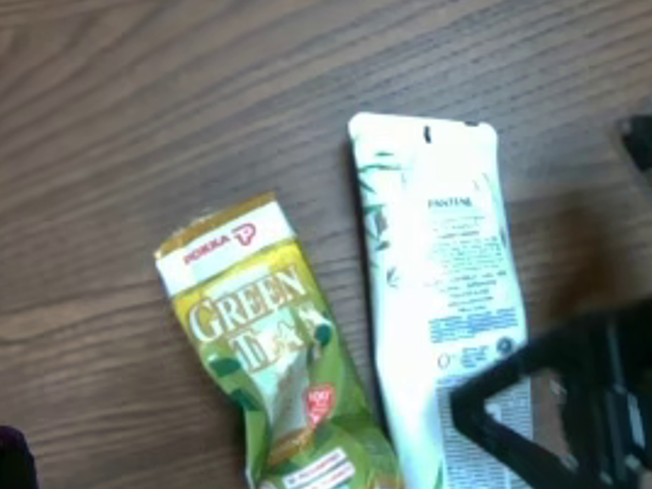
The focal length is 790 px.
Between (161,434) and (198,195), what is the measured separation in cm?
10.2

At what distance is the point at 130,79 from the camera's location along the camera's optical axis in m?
0.364

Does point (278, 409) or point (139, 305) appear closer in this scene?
point (278, 409)

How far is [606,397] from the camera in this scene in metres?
0.214

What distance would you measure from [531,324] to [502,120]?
3.75 inches

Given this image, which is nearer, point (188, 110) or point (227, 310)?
point (227, 310)

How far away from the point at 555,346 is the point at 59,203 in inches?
8.94

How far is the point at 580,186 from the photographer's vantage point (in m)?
0.357

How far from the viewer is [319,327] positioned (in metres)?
0.309

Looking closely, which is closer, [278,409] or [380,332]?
[278,409]

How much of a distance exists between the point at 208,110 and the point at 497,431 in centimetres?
19.1

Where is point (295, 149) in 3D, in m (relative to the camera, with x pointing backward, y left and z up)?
(-0.360, 0.013, 0.043)

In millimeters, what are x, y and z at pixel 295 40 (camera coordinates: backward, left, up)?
(-364, 13, 94)

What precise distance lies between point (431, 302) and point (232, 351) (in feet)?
0.260

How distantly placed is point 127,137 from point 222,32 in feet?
0.208

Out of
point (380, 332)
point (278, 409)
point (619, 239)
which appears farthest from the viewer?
point (619, 239)

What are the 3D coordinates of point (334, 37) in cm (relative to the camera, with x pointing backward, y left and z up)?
(-36.4, -0.4, 9.6)

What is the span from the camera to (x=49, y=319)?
355mm

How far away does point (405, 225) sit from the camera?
319mm

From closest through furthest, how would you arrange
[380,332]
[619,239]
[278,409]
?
[278,409] → [380,332] → [619,239]

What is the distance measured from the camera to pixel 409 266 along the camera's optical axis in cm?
31.8

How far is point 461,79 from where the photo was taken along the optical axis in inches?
14.25

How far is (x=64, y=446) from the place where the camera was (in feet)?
1.151
